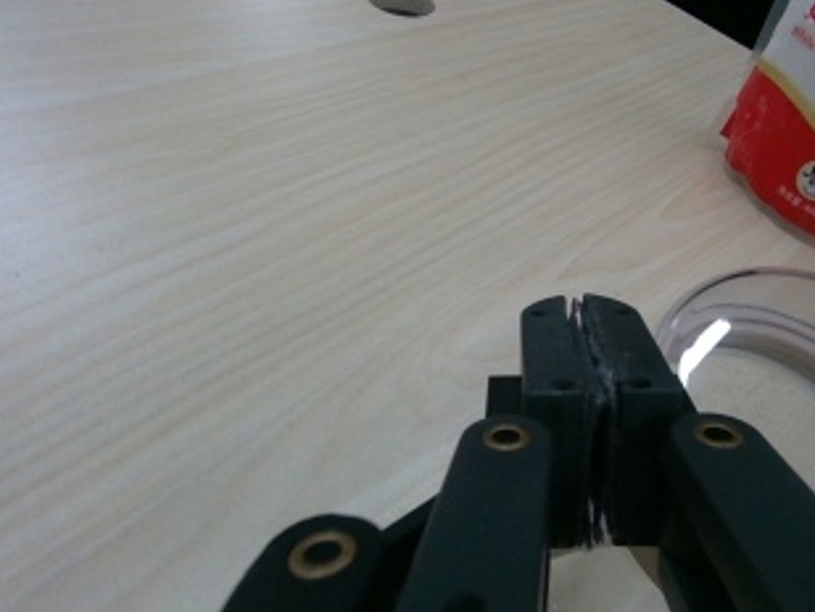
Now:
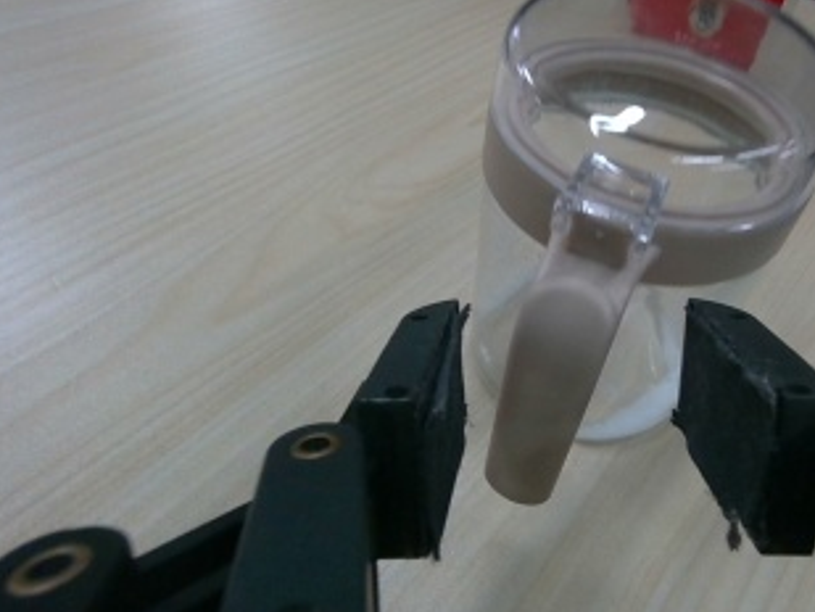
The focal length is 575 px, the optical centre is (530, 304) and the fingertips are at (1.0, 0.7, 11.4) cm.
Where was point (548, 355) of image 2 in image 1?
out of view
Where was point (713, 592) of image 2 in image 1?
out of view
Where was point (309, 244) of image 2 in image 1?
[384, 428]
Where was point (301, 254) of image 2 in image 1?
[375, 442]
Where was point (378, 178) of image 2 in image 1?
[461, 343]
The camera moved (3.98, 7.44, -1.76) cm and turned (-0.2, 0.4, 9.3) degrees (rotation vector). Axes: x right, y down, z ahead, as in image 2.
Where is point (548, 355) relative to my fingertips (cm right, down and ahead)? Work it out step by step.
In image 1: out of view, so can't triangulate
Depth ~ 8.4 cm
Right of the camera = (x - centre x) * depth / focal length = (548 - 530) * 8.4 / 575 = 0.3 cm
Down from the camera = (y - centre y) * depth / focal length = (355 - 304) * 8.4 / 575 = 0.7 cm
Offset = (right, down, depth) - fingertips = (0.3, 0.7, 8.4) - (1.0, 0.7, 11.4) = (-0.7, 0.0, -3.0) cm
Is that point where the fingertips would close? maybe
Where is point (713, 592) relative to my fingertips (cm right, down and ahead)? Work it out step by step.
In image 1: out of view, so can't triangulate
Depth ~ 15.7 cm
Right of the camera = (x - centre x) * depth / focal length = (713 - 530) * 15.7 / 575 = 5.0 cm
Down from the camera = (y - centre y) * depth / focal length = (592 - 304) * 15.7 / 575 = 7.9 cm
Offset = (right, down, depth) - fingertips = (5.0, 7.9, 15.7) - (1.0, 0.7, 11.4) = (4.0, 7.2, 4.3) cm
Is that point where the fingertips would close? no
